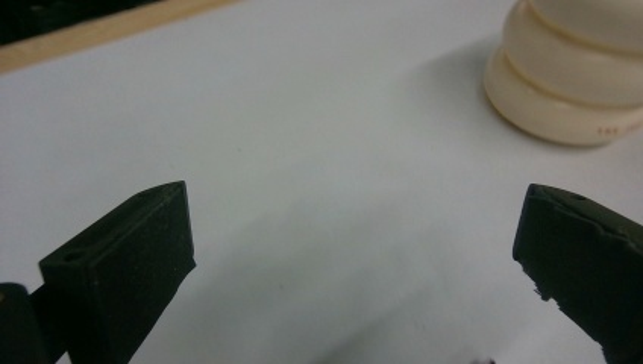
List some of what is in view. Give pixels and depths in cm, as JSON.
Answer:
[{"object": "holder", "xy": [569, 84], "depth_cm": 17.9}]

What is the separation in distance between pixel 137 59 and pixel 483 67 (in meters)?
0.296

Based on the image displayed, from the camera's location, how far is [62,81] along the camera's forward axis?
273mm

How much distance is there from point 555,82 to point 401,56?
0.416 ft

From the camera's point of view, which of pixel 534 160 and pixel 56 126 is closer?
pixel 534 160

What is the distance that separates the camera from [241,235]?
0.186 meters

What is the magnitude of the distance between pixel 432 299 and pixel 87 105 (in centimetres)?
28.1

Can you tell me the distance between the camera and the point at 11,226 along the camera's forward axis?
19.4 centimetres

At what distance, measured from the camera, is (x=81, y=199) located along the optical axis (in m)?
0.204

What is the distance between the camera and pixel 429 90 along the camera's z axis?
10.00 inches

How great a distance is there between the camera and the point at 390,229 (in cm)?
18.6

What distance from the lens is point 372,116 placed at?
0.784 ft

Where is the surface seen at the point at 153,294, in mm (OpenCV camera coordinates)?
(-37, 25, 73)

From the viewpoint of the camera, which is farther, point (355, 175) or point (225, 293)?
point (355, 175)

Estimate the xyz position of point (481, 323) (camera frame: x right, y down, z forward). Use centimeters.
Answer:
(7.6, 6.7, 15.6)

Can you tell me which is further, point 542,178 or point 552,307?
point 542,178

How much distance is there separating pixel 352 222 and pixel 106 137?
0.609ft

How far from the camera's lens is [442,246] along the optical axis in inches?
7.07
